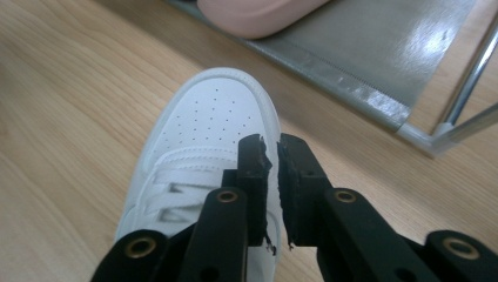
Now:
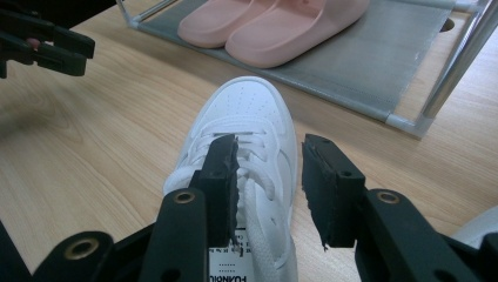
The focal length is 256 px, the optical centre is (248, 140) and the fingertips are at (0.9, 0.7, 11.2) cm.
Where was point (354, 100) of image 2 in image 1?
[360, 98]
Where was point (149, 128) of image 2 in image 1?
[97, 118]
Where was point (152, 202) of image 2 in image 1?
[102, 228]
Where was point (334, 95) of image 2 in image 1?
[336, 89]
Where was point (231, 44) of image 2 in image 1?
[206, 1]
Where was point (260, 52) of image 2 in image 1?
[244, 17]
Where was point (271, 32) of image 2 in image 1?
out of view
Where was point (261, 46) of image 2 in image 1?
[246, 9]
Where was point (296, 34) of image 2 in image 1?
out of view
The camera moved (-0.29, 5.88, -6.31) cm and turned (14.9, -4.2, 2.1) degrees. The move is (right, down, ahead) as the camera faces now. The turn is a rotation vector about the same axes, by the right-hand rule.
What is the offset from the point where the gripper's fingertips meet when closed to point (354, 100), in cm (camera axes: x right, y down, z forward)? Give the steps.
Same point in image 1: (360, 98)
Lens distortion: small
Corrected for the turn = (360, 98) rotated by (-14.9, 4.2, -2.1) degrees = (381, 160)
Parallax in y = 160 - 100 = 60 px
Pixels from centre = 160 - 140 = 20 px
Depth = (focal length × move down - pixels from centre × move ahead) / parallax = (256 × 5.88 - 20 × (-6.31)) / 60 = (1505.28 - (-126.2)) / 60 = 1631.48 / 60 = 27.2 cm
Right of the camera = (x - centre x) × depth / focal length = (354 - 248) × 27.2 / 256 = 11.3 cm
Down from the camera = (y - centre y) × depth / focal length = (100 - 140) × 27.2 / 256 = -4.2 cm
From the fingertips = (right, down, depth) - fingertips = (11.3, -4.2, 27.2) - (0.9, 0.7, 11.2) = (10.4, -4.9, 16.0) cm
Between the fingers? no
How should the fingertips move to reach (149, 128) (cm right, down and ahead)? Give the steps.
Same point in image 1: (97, 118)
Lens distortion: small
Corrected for the turn = (97, 118) rotated by (-14.9, 4.2, -2.1) degrees = (120, 190)
Parallax in y = 190 - 128 = 62 px
Pixels from centre = 190 - 140 = 50 px
Depth = (focal length × move down - pixels from centre × move ahead) / parallax = (256 × 5.88 - 50 × (-6.31)) / 62 = (1505.28 - (-315.5)) / 62 = 1820.78 / 62 = 29.4 cm
Right of the camera = (x - centre x) × depth / focal length = (149 - 248) × 29.4 / 256 = -11.4 cm
Down from the camera = (y - centre y) × depth / focal length = (128 - 140) × 29.4 / 256 = -1.4 cm
From the fingertips = (right, down, depth) - fingertips = (-11.4, -1.4, 29.4) - (0.9, 0.7, 11.2) = (-12.3, -2.1, 18.2) cm
Between the fingers? no
